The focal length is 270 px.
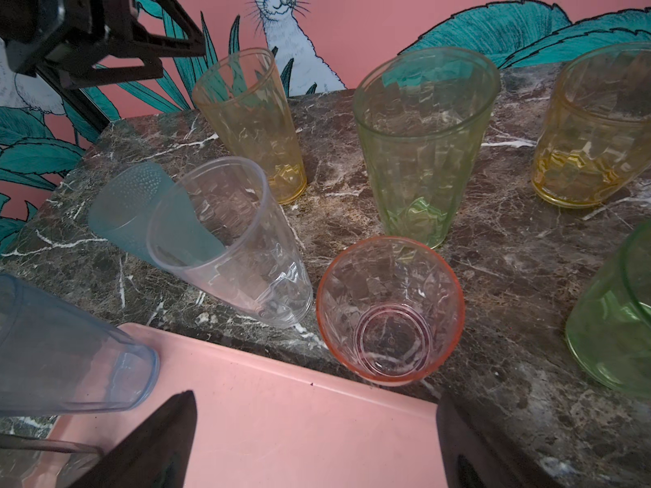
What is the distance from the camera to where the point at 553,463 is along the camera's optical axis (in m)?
0.175

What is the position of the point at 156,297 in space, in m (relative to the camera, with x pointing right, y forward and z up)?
(-0.209, 0.326, -0.063)

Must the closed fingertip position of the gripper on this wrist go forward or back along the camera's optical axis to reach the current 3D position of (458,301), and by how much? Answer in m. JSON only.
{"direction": "forward", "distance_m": 0.058}

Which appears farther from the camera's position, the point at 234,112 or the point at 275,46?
the point at 275,46

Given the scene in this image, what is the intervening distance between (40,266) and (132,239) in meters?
0.348

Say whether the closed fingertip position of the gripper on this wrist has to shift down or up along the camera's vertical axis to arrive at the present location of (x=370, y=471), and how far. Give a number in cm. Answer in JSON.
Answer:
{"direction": "down", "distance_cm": 9.7}

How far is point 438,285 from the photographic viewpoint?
0.179 metres

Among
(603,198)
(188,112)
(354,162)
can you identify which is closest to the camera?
(603,198)

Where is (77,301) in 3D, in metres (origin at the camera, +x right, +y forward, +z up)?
(-0.343, 0.360, -0.074)

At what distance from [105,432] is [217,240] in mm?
218

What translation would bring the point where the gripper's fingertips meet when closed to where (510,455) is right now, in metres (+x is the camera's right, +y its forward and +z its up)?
(0.047, -0.030, 0.009)

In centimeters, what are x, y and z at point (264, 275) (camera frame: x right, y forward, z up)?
(-4.1, 18.1, -2.0)

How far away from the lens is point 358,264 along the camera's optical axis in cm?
19.4

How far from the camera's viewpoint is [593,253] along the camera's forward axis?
0.765 feet

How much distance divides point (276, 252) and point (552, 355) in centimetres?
21.1

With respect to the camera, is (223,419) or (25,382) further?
(223,419)

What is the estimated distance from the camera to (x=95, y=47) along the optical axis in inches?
6.31

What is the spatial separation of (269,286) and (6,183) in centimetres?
68.9

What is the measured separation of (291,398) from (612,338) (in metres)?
0.211

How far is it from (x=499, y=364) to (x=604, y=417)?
0.196ft

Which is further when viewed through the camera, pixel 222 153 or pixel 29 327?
pixel 222 153

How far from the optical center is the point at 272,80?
0.250 m

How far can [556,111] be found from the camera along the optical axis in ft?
0.701

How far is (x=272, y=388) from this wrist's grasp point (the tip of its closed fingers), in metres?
0.163

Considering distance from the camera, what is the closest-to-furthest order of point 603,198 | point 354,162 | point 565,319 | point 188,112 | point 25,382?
point 25,382, point 565,319, point 603,198, point 354,162, point 188,112

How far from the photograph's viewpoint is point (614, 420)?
17.9cm

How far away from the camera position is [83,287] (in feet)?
1.215
